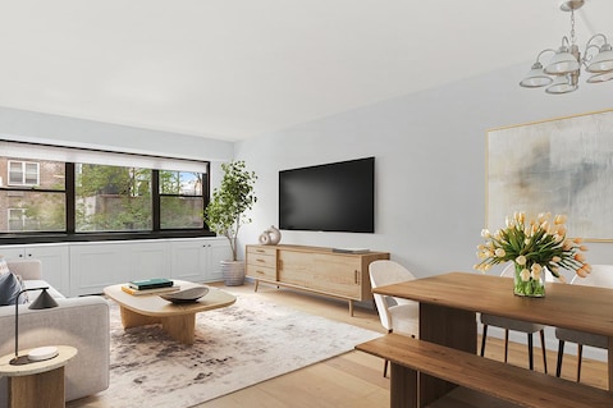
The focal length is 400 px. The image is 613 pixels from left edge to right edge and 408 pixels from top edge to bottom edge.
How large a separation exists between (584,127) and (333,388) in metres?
2.75

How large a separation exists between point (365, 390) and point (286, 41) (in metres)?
2.57

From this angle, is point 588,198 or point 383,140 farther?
point 383,140

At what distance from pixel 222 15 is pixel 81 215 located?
434 centimetres

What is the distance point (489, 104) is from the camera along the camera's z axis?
362 centimetres

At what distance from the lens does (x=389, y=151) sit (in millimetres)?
4513

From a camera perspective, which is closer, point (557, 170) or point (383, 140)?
point (557, 170)

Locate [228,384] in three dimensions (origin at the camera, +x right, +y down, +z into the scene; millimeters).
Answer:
(-518, 1214, 2633)

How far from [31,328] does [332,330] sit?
244 cm

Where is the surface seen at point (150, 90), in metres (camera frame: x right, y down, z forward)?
(-1.62, -1.19, 4.29)

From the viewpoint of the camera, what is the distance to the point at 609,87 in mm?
2928

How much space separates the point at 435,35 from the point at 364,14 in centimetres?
63

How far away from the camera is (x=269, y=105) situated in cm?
483

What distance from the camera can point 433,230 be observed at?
13.2 feet

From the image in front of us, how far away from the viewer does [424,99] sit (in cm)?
417

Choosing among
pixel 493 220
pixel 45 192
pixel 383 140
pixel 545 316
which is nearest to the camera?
pixel 545 316

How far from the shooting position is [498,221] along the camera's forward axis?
137 inches

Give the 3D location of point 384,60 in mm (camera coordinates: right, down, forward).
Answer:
(680, -1229, 3430)

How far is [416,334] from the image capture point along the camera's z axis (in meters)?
2.49

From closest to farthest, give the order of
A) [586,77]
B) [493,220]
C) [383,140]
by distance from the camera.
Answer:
[586,77] < [493,220] < [383,140]

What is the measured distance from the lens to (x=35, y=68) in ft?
12.3

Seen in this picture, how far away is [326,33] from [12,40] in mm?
2398

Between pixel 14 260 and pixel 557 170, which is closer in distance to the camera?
pixel 557 170
